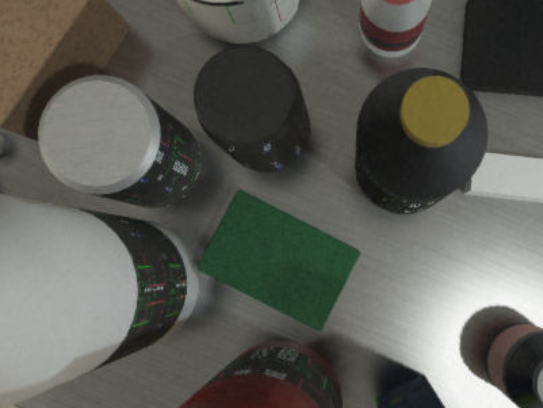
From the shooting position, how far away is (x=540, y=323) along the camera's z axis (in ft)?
1.713

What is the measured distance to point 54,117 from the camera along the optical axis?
441mm

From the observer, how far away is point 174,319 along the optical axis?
0.496 meters

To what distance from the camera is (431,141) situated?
1.087ft

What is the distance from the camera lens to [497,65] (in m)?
0.530

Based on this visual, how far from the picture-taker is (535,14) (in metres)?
0.530

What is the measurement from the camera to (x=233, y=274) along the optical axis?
522mm
